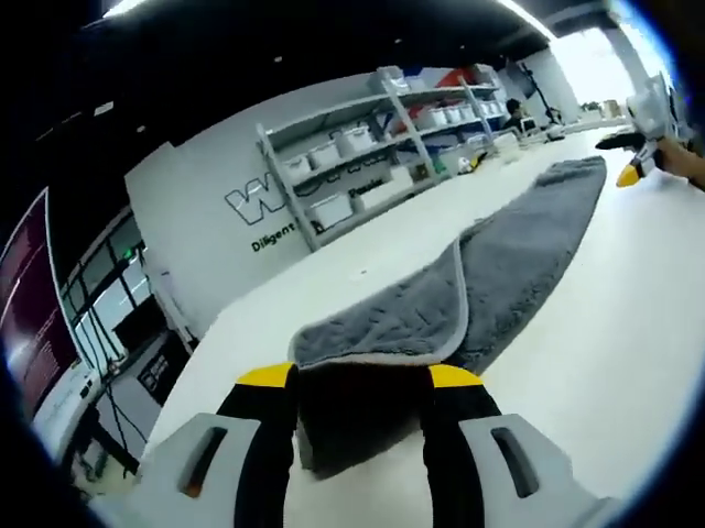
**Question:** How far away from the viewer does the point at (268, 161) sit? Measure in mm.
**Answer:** Estimated at 2358 mm.

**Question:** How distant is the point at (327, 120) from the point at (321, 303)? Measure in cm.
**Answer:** About 251.0 cm.

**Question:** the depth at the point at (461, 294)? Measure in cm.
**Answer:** 18.3 cm from the camera.

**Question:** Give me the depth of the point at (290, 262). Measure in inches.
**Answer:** About 100.7 in from the camera.

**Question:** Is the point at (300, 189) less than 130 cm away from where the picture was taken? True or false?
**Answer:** false

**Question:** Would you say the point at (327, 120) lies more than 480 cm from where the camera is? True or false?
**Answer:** false

